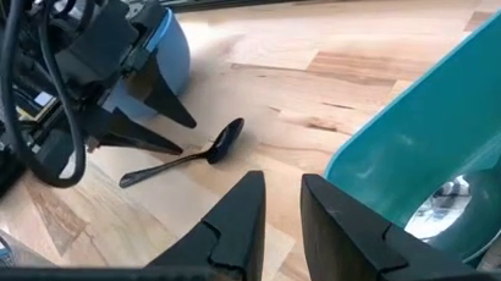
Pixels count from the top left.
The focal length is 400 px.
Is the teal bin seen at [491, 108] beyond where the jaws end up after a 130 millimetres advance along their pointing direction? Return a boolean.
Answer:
false
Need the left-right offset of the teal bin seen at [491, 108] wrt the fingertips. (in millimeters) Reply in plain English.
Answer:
Roughly 110 millimetres right for the teal bin seen at [491, 108].
